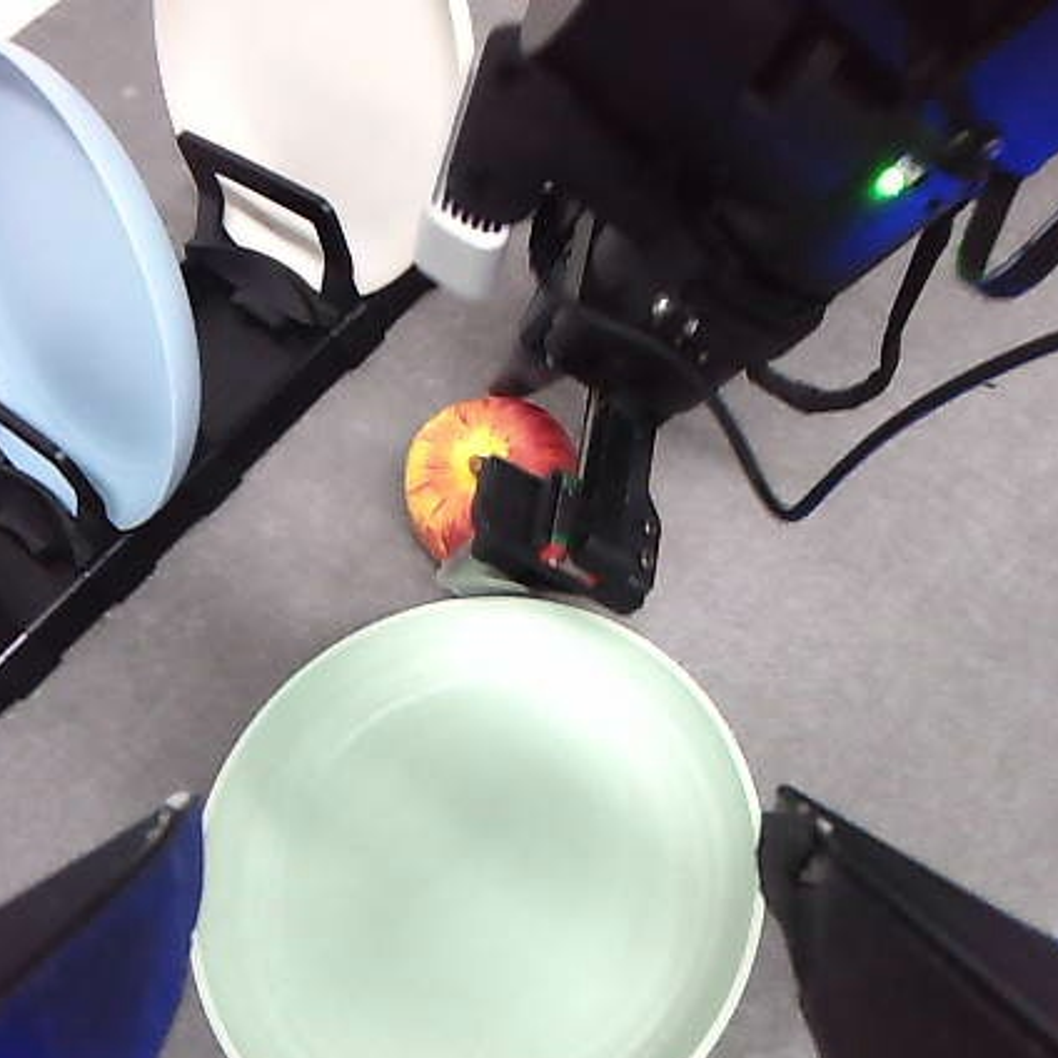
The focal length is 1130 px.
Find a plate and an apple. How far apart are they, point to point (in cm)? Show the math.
Plate: pixel (477, 941), depth ≈ 39.9 cm
Apple: pixel (495, 425), depth ≈ 43.2 cm
Difference across the image ≈ 18.7 cm
Depth difference = 43.2 − 39.9 = 3.3 cm
Distance = √(difference across the image² + depth difference²) = √(18.7² + 3.3²) = 19.0 cm
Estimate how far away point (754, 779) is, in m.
0.411
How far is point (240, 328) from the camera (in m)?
0.573
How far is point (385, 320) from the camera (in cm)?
55.3
